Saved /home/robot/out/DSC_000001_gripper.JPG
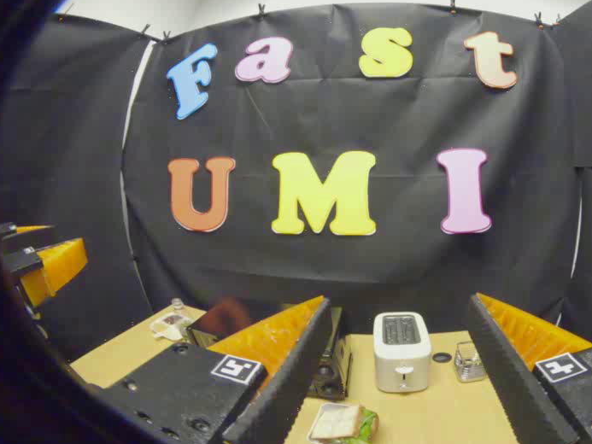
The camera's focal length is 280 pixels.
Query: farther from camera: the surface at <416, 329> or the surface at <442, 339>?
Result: the surface at <442, 339>
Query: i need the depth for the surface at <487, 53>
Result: ~64.1cm
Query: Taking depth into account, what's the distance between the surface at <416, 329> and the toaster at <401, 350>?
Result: ~9.5cm
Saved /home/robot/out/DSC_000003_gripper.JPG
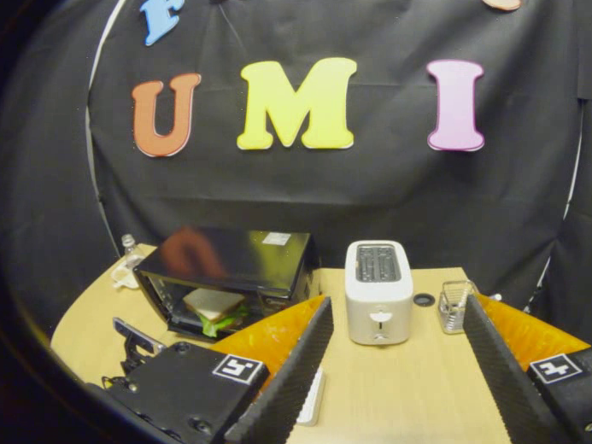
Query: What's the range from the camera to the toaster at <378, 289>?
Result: ~42.7cm
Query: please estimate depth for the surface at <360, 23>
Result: ~59.4cm
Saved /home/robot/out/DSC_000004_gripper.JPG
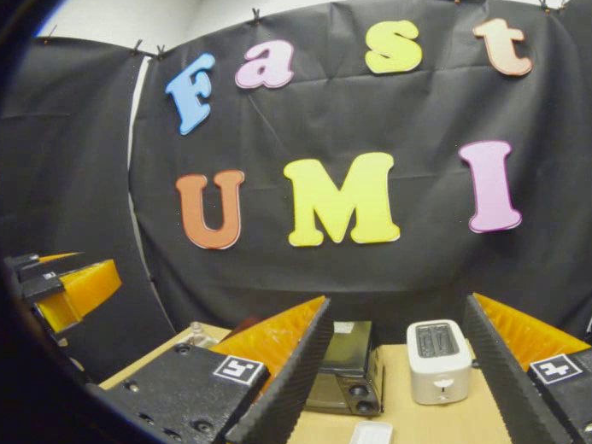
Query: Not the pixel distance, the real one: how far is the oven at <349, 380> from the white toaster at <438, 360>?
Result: ~17.2cm
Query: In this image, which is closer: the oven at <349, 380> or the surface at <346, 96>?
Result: the oven at <349, 380>
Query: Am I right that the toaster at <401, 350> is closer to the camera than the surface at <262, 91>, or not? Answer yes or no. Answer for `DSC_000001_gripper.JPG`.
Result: yes
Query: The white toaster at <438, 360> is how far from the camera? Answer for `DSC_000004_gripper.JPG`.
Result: ~40.8cm
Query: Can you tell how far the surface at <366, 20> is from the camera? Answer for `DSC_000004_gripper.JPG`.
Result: ~75.0cm
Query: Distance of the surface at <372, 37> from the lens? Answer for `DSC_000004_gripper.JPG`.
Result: ~74.9cm
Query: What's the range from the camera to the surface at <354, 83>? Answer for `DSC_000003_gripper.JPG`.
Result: ~67.3cm
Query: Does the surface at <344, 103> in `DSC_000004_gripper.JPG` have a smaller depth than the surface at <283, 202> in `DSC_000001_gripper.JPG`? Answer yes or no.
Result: yes
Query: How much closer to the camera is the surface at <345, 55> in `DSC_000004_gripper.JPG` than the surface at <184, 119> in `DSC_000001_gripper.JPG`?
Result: 26.2cm
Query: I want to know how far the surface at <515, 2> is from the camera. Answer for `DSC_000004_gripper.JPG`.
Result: ~47.2cm
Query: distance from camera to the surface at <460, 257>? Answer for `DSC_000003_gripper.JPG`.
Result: ~76.0cm
